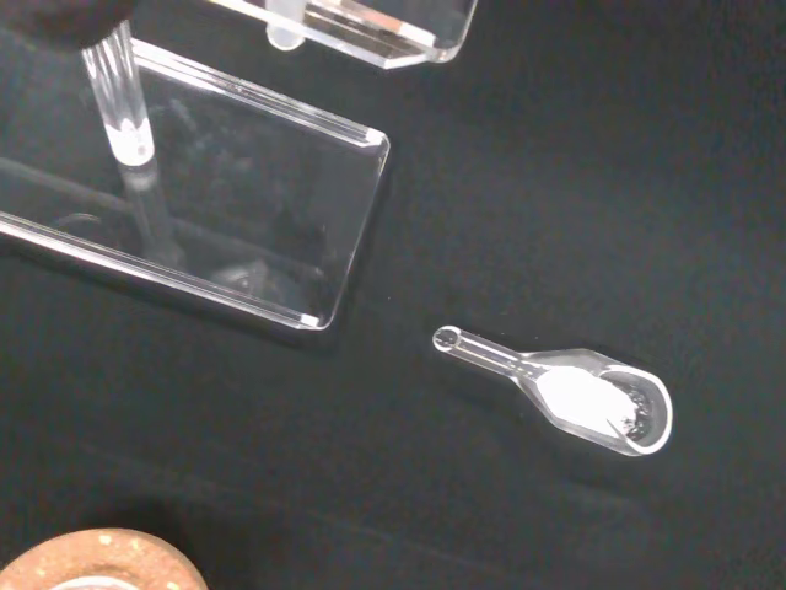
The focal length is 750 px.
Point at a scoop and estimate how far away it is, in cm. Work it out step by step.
Location: (564, 391)
Edge pixels: (434, 333), (672, 428)
Size in pixels = √((672 − 434)² + (428 − 333)²) = 256 px
Physical size ≈ 10.8 cm
Depth = focal length × physical size ÷ size in pixels = 750 × 10.8 ÷ 256 = 31.6 cm
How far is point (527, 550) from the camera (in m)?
0.307
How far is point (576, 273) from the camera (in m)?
0.346
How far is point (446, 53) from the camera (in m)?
0.147
